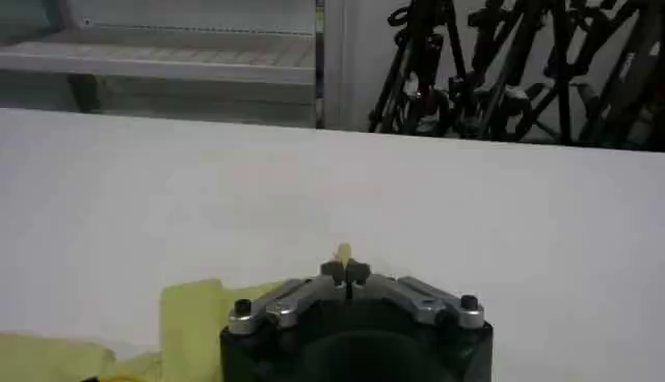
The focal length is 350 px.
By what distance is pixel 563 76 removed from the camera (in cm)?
95.2

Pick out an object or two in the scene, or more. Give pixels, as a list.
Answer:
- shirt (192, 310)

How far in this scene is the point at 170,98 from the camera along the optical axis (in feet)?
4.00

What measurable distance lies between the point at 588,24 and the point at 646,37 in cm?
17.9

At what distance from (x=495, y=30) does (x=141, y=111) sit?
1184 mm

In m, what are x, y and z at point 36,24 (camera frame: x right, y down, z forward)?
(-0.788, -0.455, 0.898)

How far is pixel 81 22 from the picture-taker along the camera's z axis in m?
1.01

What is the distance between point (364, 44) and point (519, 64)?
1.748ft

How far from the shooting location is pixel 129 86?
1213mm

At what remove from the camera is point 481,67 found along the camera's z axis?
89.3cm

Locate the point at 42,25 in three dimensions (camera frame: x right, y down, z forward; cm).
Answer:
(-78.9, -46.1, 91.4)

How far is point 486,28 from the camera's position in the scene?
849mm

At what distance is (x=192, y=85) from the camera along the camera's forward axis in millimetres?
1185

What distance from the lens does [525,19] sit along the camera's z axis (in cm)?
83.5
